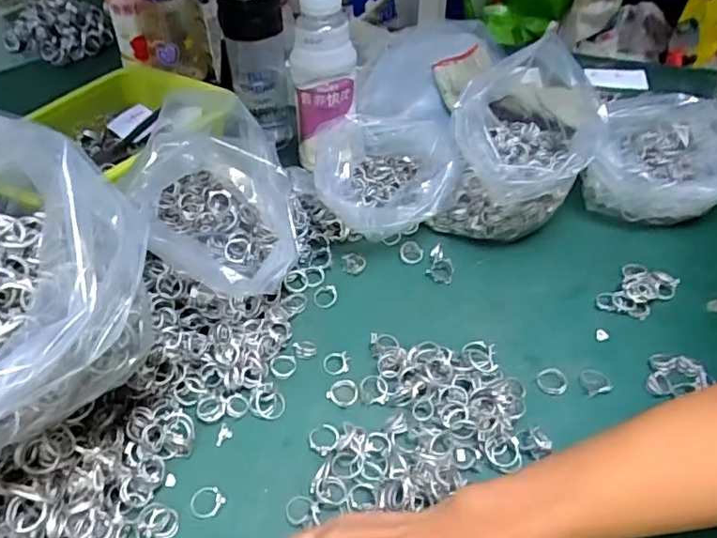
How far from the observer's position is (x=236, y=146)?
1.717ft

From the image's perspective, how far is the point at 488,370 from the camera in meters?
0.468

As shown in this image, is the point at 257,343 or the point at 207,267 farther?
the point at 257,343

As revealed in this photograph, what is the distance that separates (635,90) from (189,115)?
0.568 metres

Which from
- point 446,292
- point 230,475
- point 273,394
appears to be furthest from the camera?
point 446,292

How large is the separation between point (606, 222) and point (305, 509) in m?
0.424

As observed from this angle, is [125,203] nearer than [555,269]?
Yes

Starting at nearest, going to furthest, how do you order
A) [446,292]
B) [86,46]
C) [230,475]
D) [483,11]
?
[230,475], [446,292], [86,46], [483,11]

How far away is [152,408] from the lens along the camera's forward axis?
0.437 metres

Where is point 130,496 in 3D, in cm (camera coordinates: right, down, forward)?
(-15.5, 15.5, 38.6)

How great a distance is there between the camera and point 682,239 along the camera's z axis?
0.586 meters

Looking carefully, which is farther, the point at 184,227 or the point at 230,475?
the point at 184,227

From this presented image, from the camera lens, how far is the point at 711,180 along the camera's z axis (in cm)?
58.6

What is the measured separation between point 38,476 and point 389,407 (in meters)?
0.244

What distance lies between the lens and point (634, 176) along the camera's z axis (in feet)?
1.999

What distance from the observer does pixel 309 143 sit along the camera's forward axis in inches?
26.03

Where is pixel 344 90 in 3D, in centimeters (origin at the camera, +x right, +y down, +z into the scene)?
(-1.5, -18.5, 61.1)

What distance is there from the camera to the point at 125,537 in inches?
14.52

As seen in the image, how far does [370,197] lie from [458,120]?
0.384 ft

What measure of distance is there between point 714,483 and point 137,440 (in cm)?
36.3

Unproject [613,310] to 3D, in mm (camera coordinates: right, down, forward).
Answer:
(217, 36, 521)

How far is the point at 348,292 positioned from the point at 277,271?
9.4cm

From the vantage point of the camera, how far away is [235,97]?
654 millimetres
